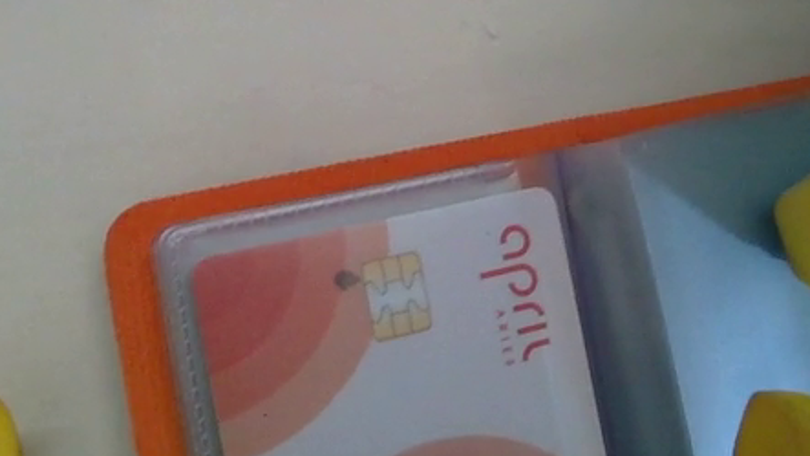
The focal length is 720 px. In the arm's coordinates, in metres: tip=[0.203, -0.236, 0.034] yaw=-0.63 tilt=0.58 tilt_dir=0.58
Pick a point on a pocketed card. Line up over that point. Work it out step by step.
Pocketed card: at (395, 361)
Going straight down, the gripper lands at: (357, 410)
Gap right in the picture ~ 0.005 m
Gap up in the picture ~ 0.006 m
Picture right, in the arm's axes = (cos(yaw), sin(yaw)) = (cos(-0.63), sin(-0.63)) = (0.808, -0.589)
Picture up, in the arm's axes = (-sin(yaw), cos(yaw)) = (0.589, 0.808)
Move = gap right * picture right + gap up * picture up = 0.005 * (0.808, -0.589) + 0.006 * (0.589, 0.808) = (0.008, 0.002) m
Target = tip + move = (0.203, -0.236) + (0.008, 0.002) = (0.211, -0.234) m
Length of the move = sqrt(0.008**2 + 0.002**2) = 0.008 m
Lined up to begin with (within 0.02 m)? 0.008 < 0.02, so yes
